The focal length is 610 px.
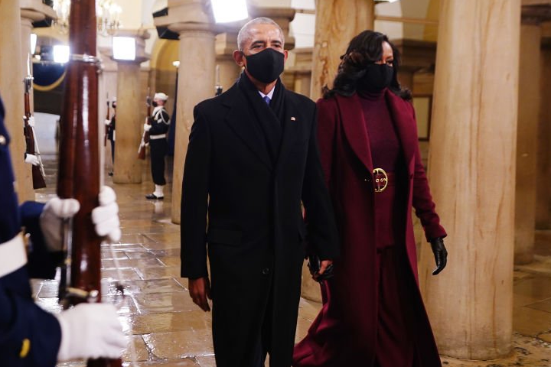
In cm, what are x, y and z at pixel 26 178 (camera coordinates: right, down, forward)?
(-205, -4, 499)

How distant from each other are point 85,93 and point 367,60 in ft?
6.70

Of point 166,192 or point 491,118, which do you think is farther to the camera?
point 166,192

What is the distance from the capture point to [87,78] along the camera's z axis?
1304 mm

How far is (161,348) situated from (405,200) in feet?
6.88

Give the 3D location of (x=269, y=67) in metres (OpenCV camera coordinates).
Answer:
(-0.03, -0.52, 2.72)

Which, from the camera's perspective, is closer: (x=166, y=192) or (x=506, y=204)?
(x=506, y=204)

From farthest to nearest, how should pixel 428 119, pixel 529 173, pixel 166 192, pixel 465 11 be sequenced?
pixel 428 119, pixel 166 192, pixel 529 173, pixel 465 11

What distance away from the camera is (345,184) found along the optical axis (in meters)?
3.12

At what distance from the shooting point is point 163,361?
400cm

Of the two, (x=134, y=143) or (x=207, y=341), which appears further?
(x=134, y=143)

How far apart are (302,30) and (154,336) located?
32.2 feet

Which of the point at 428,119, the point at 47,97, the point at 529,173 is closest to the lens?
the point at 529,173

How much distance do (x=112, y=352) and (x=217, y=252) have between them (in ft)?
4.82

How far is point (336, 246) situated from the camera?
2.94 meters

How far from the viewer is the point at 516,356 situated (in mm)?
4423

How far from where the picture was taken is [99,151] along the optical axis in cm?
131

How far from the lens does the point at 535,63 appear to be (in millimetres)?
7758

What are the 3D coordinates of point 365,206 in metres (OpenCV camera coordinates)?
(0.44, 0.11, 3.07)

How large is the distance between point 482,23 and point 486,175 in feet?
3.28

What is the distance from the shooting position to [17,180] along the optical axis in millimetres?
4692

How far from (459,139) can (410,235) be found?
129 cm

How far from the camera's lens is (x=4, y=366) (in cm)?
99
